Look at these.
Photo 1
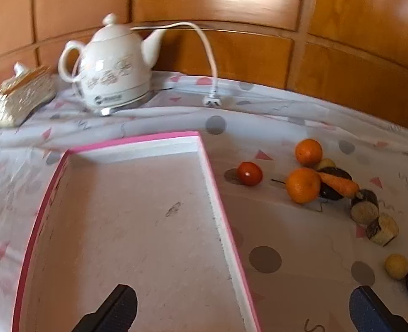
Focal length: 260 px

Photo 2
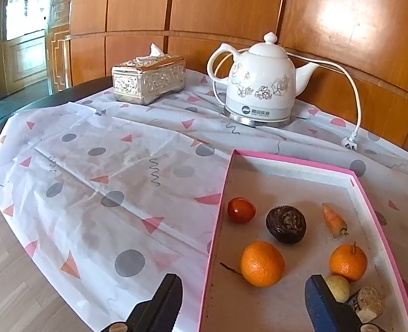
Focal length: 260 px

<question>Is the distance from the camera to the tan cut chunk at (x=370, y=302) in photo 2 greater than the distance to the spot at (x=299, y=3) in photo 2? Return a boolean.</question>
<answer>False</answer>
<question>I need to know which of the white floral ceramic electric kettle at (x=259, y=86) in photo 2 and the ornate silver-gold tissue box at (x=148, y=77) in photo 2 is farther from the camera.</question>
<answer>The ornate silver-gold tissue box.</answer>
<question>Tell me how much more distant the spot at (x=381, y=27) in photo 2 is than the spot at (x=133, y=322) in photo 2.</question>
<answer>About 12.9 inches.</answer>
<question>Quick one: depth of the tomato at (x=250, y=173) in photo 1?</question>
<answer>About 11.6 inches.</answer>
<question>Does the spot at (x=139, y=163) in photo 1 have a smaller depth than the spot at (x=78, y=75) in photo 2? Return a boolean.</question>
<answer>True</answer>
